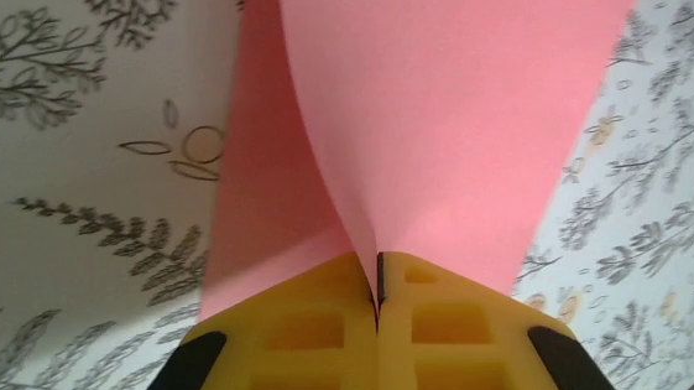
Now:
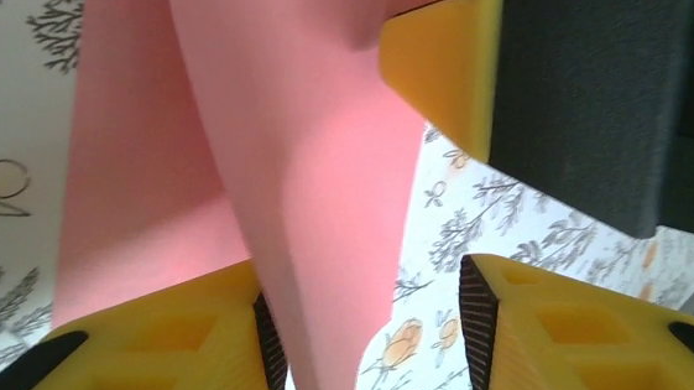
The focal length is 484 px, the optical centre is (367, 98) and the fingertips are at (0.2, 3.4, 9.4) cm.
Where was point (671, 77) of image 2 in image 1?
out of view
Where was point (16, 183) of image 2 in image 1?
[214, 150]
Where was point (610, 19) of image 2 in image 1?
out of view
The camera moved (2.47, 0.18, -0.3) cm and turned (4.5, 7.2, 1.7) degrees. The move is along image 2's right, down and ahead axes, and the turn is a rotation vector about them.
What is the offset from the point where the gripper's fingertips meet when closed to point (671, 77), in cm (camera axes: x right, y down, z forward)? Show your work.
In image 1: out of view, so can't triangulate
Depth by eye ≈ 8.1 cm
Right of the camera = (x - centre x) * depth / focal length = (671 - 367) * 8.1 / 484 = 5.1 cm
Down from the camera = (y - centre y) * depth / focal length = (77 - 98) * 8.1 / 484 = -0.4 cm
Offset = (right, down, depth) - fingertips = (5.1, -0.4, 8.1) - (0.2, 3.4, 9.4) = (4.9, -3.8, -1.3) cm
Would closing now pinch that exact spot? no
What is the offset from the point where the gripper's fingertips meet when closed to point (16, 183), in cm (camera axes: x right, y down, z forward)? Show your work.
In image 1: (214, 150)
Lens distortion: small
Corrected for the turn = (214, 150) rotated by (-4.5, -7.2, -1.7) degrees = (144, 198)
Shift in x = 144 - 16 = 128 px
Pixels from centre = 144 - 367 = -223 px
Depth = (focal length * move right - pixels from centre * move ahead) / shift = (484 * 2.47 - (-223) * (-0.3)) / 128 = (1195.48 - 66.9) / 128 = 1128.58 / 128 = 8.8 cm
Right of the camera = (x - centre x) * depth / focal length = (16 - 367) * 8.8 / 484 = -6.4 cm
Down from the camera = (y - centre y) * depth / focal length = (183 - 98) * 8.8 / 484 = 1.5 cm
Offset = (right, down, depth) - fingertips = (-6.4, 1.5, 8.8) - (0.2, 3.4, 9.4) = (-6.6, -1.9, -0.6) cm
Would closing now pinch that exact spot? no
